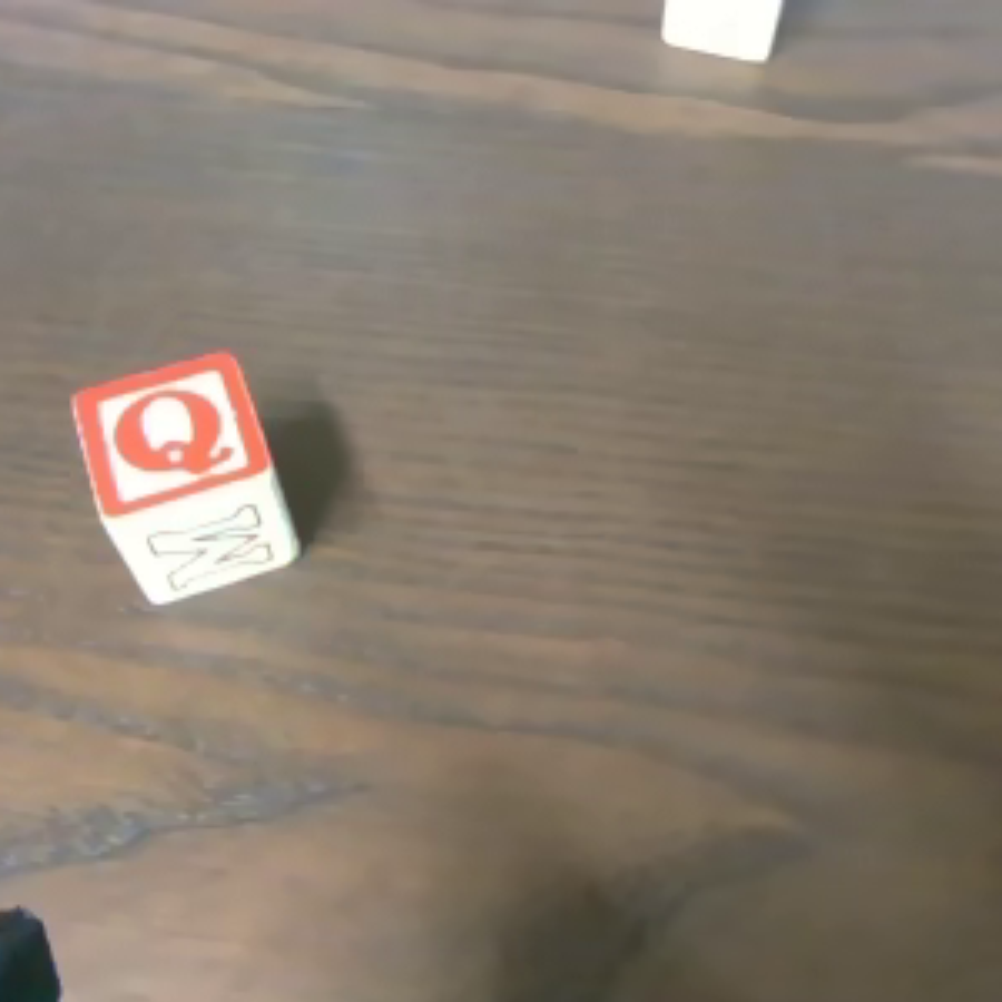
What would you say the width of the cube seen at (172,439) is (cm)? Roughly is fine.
3 cm, roughly.
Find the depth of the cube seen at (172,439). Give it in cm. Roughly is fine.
Estimated at 19 cm.
